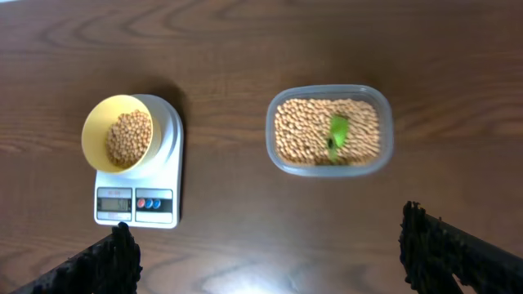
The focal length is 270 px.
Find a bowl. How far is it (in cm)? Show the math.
Pixel: (328, 92)
Edges: (265, 130), (393, 130)
Size in pixels = 393 − 265 = 128 px
Physical size ≈ 16.2 cm
Distance = focal length × physical size / size in pixels = 270 × 16.2 / 128 = 34.2 cm
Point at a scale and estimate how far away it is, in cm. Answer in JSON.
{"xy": [136, 195], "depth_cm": 43.7}
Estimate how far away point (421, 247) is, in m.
0.082
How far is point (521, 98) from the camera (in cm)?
37.7
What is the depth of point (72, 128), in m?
0.509
